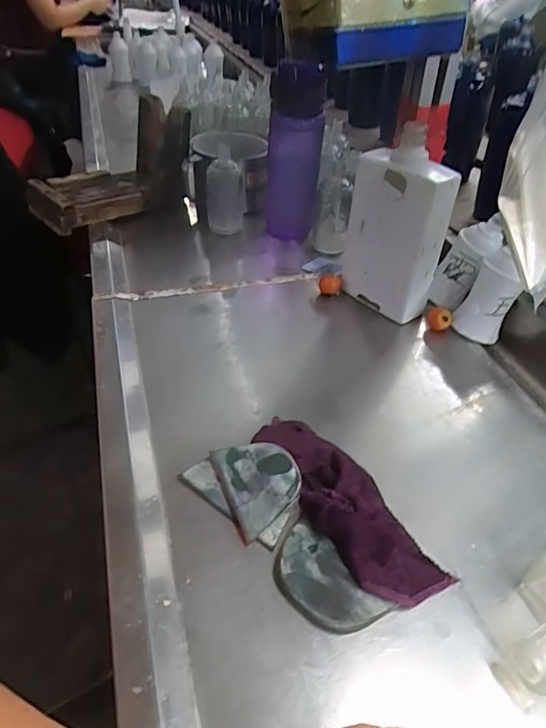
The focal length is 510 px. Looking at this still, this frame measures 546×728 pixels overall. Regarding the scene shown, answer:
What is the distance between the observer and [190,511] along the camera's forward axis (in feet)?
1.303

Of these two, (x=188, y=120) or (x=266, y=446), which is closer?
(x=266, y=446)

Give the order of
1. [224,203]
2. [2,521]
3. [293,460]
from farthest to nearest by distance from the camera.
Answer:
[2,521]
[224,203]
[293,460]

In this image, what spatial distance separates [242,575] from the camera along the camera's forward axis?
358mm

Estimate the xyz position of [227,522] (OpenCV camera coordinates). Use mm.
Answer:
(-35, 122, 387)

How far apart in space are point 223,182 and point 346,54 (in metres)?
0.302

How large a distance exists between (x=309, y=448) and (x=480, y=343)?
0.277 metres

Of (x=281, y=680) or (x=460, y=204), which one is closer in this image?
(x=281, y=680)

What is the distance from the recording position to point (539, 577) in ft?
1.173

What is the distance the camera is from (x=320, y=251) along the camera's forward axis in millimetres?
769

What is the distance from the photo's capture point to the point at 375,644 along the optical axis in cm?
32.6

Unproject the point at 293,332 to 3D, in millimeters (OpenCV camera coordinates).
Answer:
(28, -42, 677)

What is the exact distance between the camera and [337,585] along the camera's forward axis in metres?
0.346

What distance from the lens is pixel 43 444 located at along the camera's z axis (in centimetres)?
120.2

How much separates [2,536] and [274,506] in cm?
86.4

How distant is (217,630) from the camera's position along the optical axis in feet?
1.079

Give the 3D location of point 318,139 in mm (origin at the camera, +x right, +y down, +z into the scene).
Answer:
(61, -305, 687)

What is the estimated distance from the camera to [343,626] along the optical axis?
327 mm

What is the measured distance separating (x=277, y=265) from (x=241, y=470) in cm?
40.5

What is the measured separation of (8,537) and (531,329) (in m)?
1.007

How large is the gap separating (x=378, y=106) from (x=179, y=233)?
0.582 meters

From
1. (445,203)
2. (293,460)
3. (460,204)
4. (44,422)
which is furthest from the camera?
(44,422)
